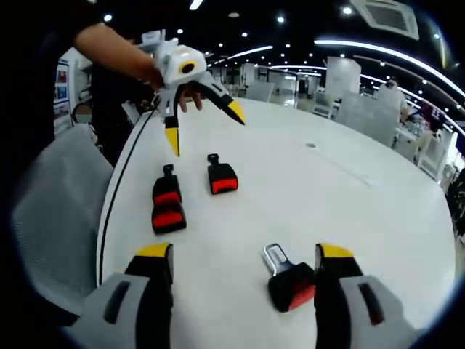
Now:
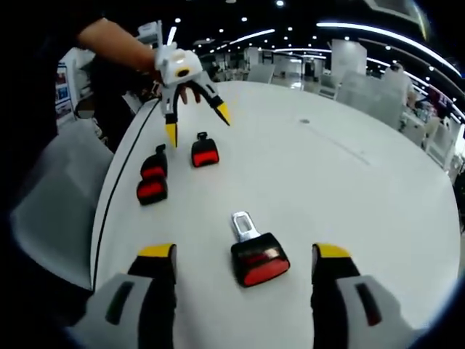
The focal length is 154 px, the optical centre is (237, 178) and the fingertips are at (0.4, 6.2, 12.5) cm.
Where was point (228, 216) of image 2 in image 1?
[259, 249]
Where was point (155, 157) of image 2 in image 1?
[165, 179]
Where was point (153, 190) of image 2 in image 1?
[171, 220]
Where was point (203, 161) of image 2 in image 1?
[222, 188]
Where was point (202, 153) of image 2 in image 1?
[220, 180]
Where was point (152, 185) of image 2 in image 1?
[170, 214]
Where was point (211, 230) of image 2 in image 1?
[242, 264]
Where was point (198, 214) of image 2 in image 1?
[225, 246]
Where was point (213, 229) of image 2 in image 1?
[245, 262]
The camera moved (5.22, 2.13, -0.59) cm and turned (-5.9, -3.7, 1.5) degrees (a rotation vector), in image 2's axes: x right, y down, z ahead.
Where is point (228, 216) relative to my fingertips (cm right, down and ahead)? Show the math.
Same point in image 1: (259, 249)
Lens distortion: small
Without the rotation = (259, 249) rotated by (5.9, 3.7, -1.5) degrees = (270, 231)
Shift in x = 270 - 228 = 42 px
Pixels from centre = 270 - 237 = 33 px
Depth = (focal length * move right - pixels from centre * move ahead) / shift = (154 * 5.22 - 33 * (-0.59)) / 42 = (803.88 - (-19.47)) / 42 = 823.35 / 42 = 19.6 cm
Right of the camera = (x - centre x) * depth / focal length = (228 - 237) * 19.6 / 154 = -1.1 cm
Down from the camera = (y - centre y) * depth / focal length = (216 - 178) * 19.6 / 154 = 4.8 cm
From the fingertips = (right, down, depth) - fingertips = (-1.1, 4.8, 19.6) - (0.4, 6.2, 12.5) = (-1.5, -1.4, 7.1) cm
If I closed now, would that point be between the fingertips? no
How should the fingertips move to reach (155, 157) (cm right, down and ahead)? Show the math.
Same point in image 1: (165, 179)
Lens distortion: too large to triangulate
Estimated depth ~ 27.4 cm
Right of the camera ~ -16.4 cm
Down from the camera ~ -4.2 cm
From the fingertips = (right, down, depth) - fingertips = (-16.4, -4.2, 27.4) - (0.4, 6.2, 12.5) = (-16.8, -10.4, 14.9) cm
If I closed now, would that point be between the fingertips? no
